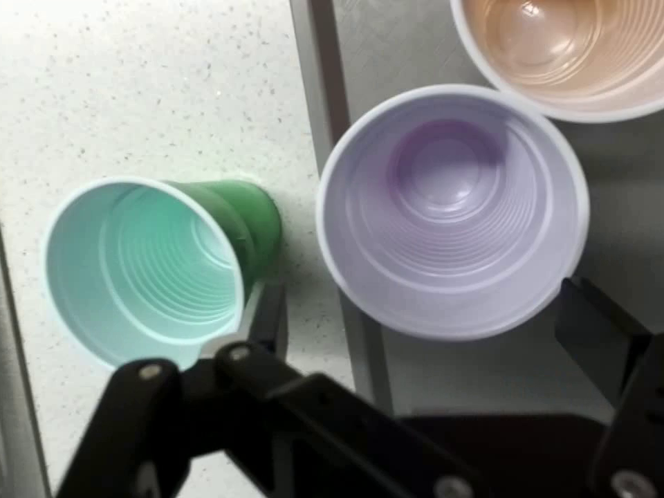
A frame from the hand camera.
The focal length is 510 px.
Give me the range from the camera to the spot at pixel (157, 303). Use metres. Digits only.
0.262

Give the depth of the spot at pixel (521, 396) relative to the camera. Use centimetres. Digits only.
31.1

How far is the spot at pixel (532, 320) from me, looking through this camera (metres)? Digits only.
0.298

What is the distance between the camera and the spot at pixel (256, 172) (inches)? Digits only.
12.1

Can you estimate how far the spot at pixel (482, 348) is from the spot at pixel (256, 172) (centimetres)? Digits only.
17.3

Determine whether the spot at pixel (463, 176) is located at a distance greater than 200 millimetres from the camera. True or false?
true

